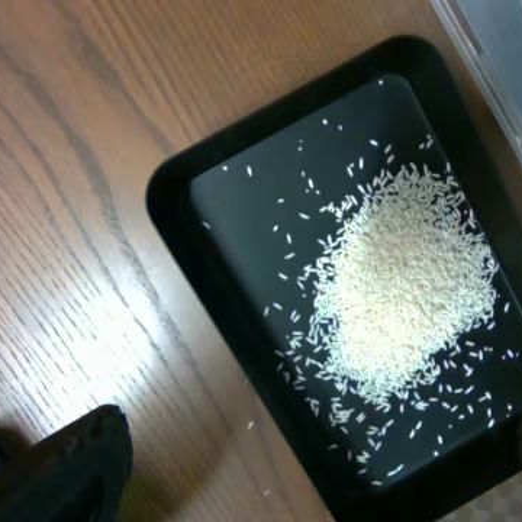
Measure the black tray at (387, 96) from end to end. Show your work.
Actual size ≈ 29.1 cm
Endpoints: (276, 102), (487, 488)
Apparent size = √((487 - 276)² + (488 - 102)²) = 440 px
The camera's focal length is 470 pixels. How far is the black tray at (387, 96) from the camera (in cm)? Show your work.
Depth = focal length × actual size / apparent size = 470 × 29.1 / 440 = 31.1 cm
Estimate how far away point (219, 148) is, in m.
0.278
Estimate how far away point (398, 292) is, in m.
0.314
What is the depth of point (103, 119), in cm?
28.8
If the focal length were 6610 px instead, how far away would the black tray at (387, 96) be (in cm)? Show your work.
Depth = focal length × actual size / apparent size = 6610 × 29.1 / 440 = 437.2 cm
